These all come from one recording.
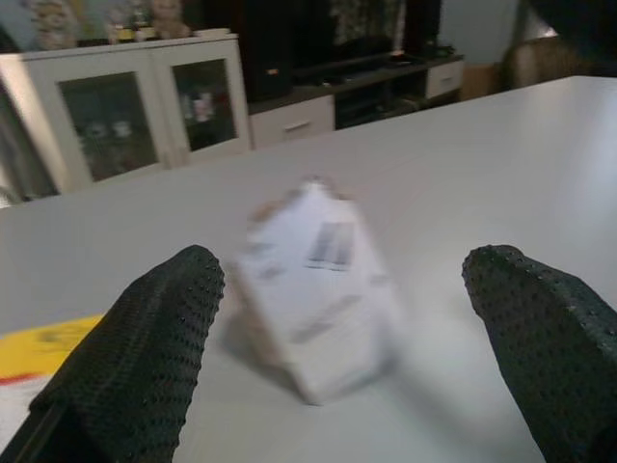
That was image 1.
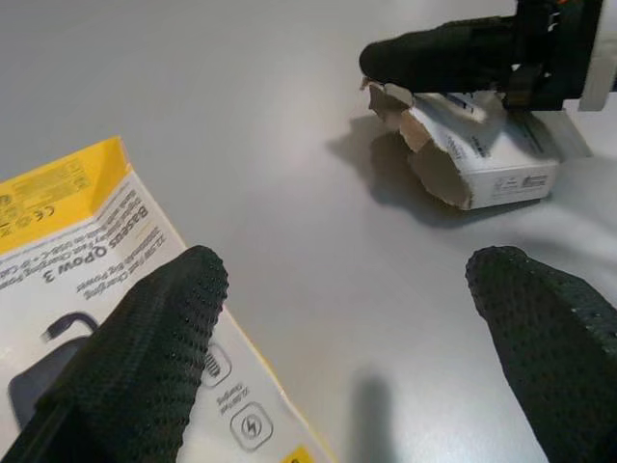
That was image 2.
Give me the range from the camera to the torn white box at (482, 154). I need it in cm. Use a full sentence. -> The depth of the torn white box at (482, 154) is 20 cm.
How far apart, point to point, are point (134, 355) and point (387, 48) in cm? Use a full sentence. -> Point (387, 48) lies at a distance from point (134, 355) of about 20 cm.
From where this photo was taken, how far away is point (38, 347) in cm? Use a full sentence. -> Measured from the camera, point (38, 347) is 14 cm away.
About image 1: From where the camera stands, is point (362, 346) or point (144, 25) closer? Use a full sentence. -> Point (362, 346) and point (144, 25) differ in depth, and the closer of them is point (362, 346).
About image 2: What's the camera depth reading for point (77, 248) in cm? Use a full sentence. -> Point (77, 248) sits 16 cm from the camera.
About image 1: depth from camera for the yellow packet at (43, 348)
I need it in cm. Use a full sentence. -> The camera is separated from the yellow packet at (43, 348) by 21 cm.
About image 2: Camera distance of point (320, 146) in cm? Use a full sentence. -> From where the picture was taken, point (320, 146) is about 25 cm away.
